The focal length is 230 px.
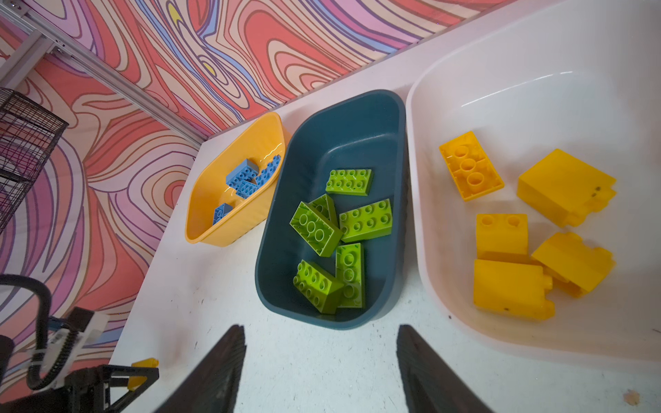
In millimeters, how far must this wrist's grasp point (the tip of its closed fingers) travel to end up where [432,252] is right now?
133

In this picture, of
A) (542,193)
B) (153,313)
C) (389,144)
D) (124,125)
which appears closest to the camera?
(542,193)

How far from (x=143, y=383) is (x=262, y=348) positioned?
0.193m

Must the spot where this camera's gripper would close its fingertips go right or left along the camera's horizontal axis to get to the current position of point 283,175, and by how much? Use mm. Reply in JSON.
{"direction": "left", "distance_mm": 44}

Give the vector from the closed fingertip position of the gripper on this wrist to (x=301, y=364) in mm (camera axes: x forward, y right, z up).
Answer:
(169, -16, -119)

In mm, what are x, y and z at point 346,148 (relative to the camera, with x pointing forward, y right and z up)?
(348, 45, 80)

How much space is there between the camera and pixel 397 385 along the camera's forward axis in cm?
20.4

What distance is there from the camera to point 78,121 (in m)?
0.565

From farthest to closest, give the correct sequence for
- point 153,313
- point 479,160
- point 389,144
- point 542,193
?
point 153,313 → point 389,144 → point 479,160 → point 542,193

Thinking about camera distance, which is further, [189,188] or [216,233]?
[189,188]

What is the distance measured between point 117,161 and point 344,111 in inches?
25.76

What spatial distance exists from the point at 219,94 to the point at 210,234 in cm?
39.6

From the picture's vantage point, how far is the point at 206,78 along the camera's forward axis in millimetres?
570

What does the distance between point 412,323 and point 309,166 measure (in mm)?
233

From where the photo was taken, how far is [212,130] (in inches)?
29.64

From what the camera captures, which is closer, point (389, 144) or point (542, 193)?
point (542, 193)

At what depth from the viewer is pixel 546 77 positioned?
22.4cm

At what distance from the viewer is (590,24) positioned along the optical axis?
0.609 ft

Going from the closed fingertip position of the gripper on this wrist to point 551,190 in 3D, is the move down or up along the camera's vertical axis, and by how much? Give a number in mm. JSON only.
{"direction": "up", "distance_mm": 61}

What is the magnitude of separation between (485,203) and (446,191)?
35 millimetres

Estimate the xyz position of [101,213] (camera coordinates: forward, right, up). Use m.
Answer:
(0.591, -0.552, -0.017)

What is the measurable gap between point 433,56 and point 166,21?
50.5 cm

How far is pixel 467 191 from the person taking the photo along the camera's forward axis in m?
0.216

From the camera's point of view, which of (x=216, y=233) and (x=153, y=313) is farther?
(x=153, y=313)

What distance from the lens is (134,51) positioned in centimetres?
54.3

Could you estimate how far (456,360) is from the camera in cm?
18.8

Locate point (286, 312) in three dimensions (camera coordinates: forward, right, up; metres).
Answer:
(0.222, -0.030, -0.096)
